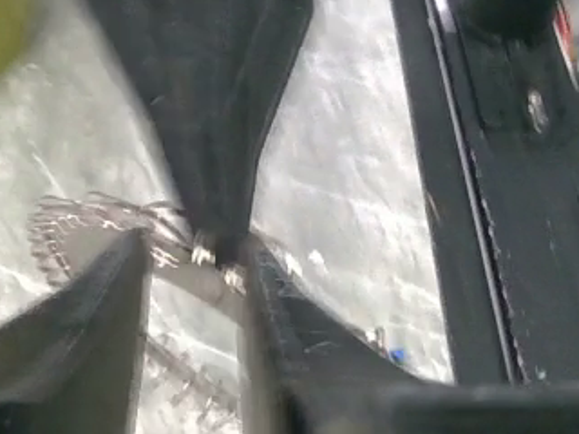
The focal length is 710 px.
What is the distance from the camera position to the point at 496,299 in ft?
1.456

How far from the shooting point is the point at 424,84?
0.528 meters

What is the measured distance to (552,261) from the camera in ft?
1.480

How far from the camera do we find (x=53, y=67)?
522mm

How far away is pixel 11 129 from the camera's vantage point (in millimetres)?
493

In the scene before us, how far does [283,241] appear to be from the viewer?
0.455 meters

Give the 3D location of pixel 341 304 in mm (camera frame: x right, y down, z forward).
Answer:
(30, 52, 436)

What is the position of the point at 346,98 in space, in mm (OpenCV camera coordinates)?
(40, -86, 513)

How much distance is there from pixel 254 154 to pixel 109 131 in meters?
0.339

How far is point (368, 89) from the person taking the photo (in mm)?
518

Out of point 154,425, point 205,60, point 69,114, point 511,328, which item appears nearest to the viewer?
point 205,60

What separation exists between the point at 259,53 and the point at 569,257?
0.336 m

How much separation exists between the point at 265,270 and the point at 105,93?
424 mm

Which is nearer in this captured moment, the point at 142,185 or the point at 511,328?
the point at 511,328

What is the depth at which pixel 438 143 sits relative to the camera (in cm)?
50.1

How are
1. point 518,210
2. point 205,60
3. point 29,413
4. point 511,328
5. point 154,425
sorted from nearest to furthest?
point 29,413
point 205,60
point 154,425
point 511,328
point 518,210

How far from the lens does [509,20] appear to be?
19.95 inches

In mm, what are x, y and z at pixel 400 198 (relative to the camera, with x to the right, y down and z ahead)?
(72, -13, 474)

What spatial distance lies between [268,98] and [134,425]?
0.887ft

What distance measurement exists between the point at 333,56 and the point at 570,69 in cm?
16.9

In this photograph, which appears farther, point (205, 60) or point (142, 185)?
point (142, 185)

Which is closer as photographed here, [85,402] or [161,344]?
[85,402]

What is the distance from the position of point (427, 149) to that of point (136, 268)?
38.9cm
